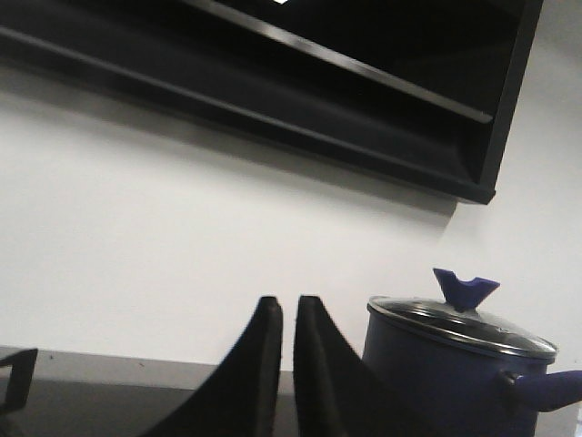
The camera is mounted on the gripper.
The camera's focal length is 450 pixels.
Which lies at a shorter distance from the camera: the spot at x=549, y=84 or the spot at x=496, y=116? the spot at x=496, y=116
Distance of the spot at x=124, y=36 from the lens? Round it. 50 cm
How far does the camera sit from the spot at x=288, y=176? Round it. 64 cm
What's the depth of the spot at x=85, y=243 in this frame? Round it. 54 cm
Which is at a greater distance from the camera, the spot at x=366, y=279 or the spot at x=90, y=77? the spot at x=366, y=279
